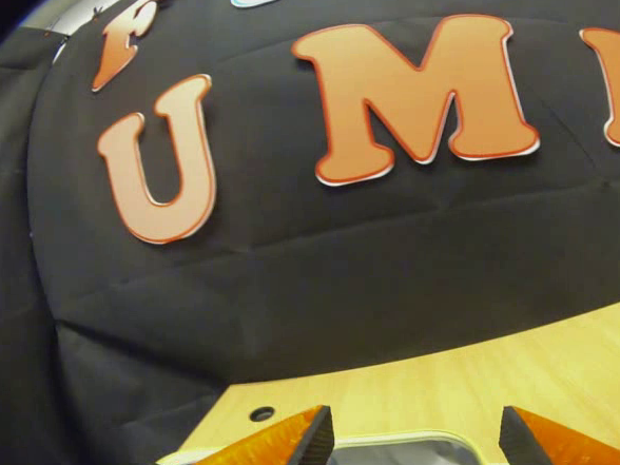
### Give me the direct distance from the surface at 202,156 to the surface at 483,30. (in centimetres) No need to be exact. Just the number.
54

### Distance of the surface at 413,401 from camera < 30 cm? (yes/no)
No.

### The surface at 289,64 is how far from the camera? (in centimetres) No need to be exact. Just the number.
52

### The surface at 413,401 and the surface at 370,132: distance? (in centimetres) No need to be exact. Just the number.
51

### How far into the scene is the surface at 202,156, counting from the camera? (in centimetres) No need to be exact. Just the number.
57

